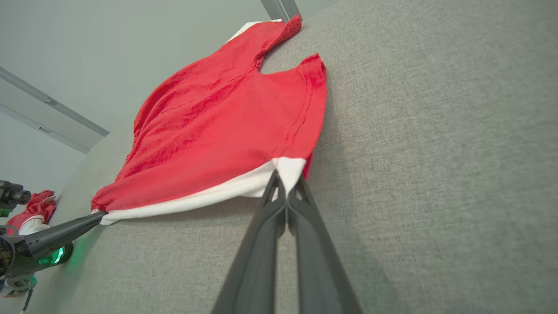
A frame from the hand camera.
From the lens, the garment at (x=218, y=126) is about 9.1 in away.
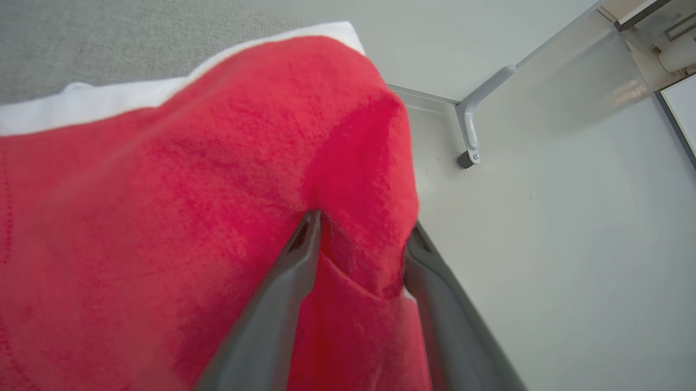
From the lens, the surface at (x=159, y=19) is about 6.8 in away.
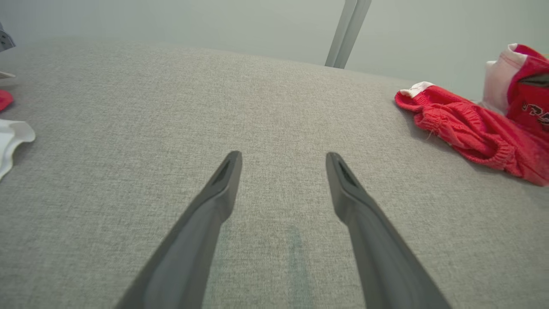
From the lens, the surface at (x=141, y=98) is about 8.2 in away.
